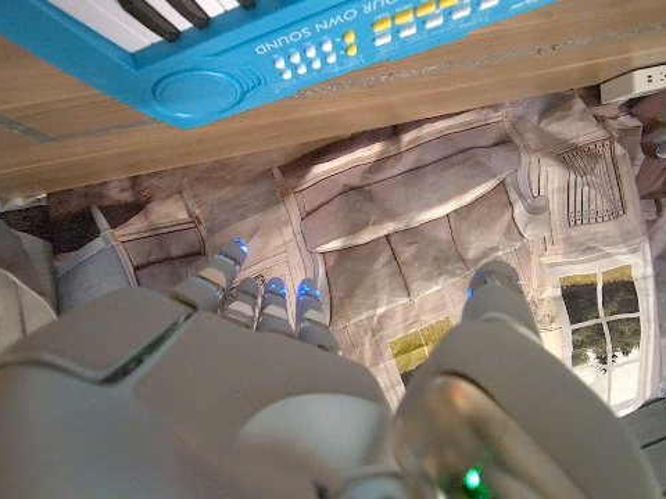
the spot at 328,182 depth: 26 in
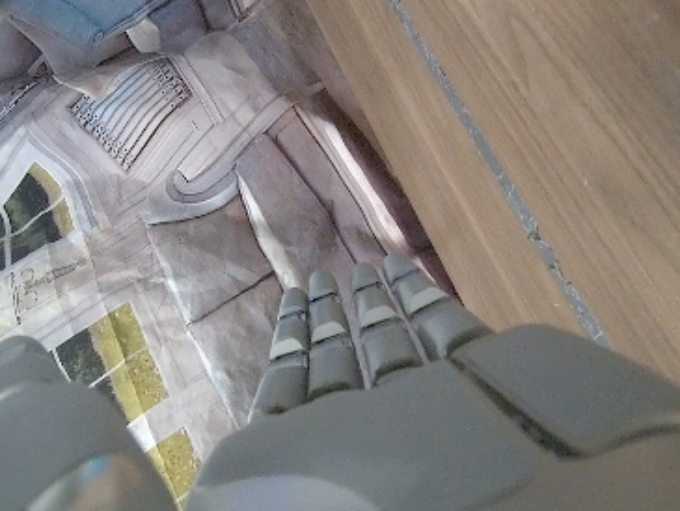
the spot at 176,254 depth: 24 in
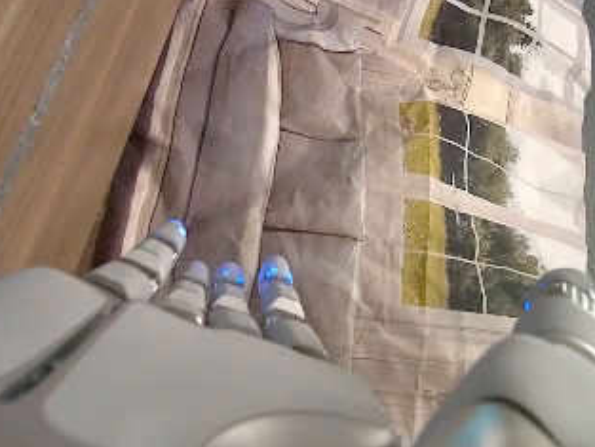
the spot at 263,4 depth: 28 in
